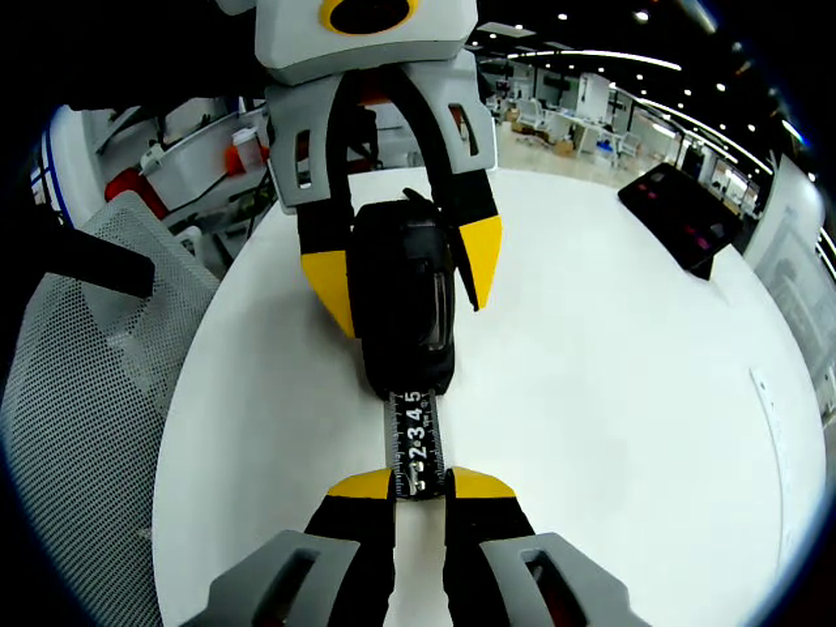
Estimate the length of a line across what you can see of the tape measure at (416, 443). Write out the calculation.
Physical size ≈ 2.3 cm
Opposite edges: (391, 447), (441, 441)
Apparent size = sqrt((441 - 391)^2 + (447 - 441)^2) = 50 px
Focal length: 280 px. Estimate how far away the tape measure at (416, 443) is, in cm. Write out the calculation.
Distance from the camera = focal length * physical size / apparent size = 280 * 2.3 / 50 = 12.9 cm
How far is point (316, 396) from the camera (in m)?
0.157
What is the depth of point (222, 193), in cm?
76.6
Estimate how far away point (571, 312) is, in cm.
19.4
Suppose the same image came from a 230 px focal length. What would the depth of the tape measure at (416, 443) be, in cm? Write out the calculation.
Distance from the camera = focal length * physical size / apparent size = 230 * 2.3 / 50 = 10.6 cm
